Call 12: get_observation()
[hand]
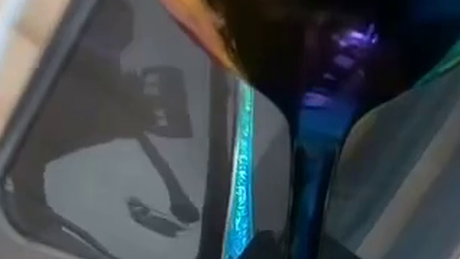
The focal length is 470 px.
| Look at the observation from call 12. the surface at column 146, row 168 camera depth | 0.20 m |
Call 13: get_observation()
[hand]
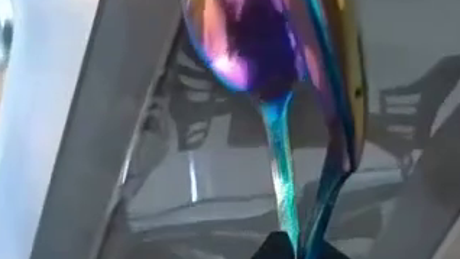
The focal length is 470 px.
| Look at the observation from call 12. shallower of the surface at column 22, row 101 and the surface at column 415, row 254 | the surface at column 22, row 101 |
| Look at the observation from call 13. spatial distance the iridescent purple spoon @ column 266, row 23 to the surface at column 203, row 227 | 0.10 m |
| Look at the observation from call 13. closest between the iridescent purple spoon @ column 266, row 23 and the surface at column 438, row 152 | the iridescent purple spoon @ column 266, row 23 |
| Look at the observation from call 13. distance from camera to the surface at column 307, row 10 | 0.11 m |
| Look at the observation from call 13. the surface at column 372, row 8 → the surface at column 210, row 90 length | 0.06 m |
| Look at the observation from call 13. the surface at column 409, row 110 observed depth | 0.16 m |
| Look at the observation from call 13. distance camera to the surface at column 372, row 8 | 0.16 m |
